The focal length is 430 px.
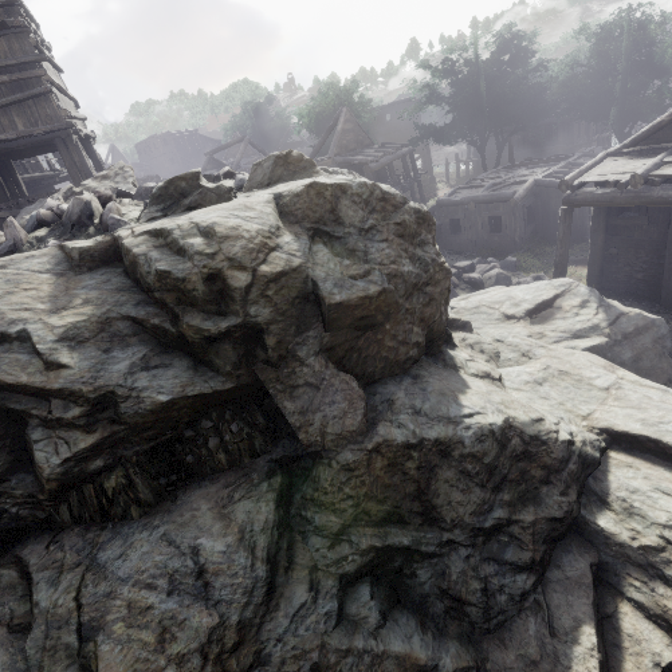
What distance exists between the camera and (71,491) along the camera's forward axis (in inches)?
226

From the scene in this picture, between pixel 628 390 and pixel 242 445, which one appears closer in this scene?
pixel 242 445

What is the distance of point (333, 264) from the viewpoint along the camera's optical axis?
647cm

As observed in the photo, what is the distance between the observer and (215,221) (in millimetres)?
5739

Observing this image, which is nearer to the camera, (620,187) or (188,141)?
(620,187)

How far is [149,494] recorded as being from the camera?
19.3 ft

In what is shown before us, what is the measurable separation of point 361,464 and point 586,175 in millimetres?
13425

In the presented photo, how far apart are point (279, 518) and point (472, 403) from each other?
11.0ft

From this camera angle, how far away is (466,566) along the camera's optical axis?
6.11 metres

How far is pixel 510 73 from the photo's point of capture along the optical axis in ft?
110

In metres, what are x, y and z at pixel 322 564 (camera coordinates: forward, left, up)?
(5.80, 0.18, -3.00)

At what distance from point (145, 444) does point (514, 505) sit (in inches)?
213

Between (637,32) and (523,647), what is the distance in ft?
117

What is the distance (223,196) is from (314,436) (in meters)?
4.68

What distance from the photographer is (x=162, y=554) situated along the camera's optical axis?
5226mm

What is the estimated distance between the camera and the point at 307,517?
609 centimetres

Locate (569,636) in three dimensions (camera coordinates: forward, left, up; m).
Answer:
(5.52, -2.90, -3.72)

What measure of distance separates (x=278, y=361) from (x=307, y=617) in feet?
10.5

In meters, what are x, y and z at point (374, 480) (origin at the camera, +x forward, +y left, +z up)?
(6.01, -0.53, -1.99)

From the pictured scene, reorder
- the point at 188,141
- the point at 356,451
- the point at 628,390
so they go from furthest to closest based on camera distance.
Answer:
the point at 188,141, the point at 628,390, the point at 356,451

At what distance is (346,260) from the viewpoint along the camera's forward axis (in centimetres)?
665

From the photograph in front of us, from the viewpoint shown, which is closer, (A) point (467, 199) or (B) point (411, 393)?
(B) point (411, 393)

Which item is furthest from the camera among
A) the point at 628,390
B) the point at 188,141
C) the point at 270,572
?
the point at 188,141
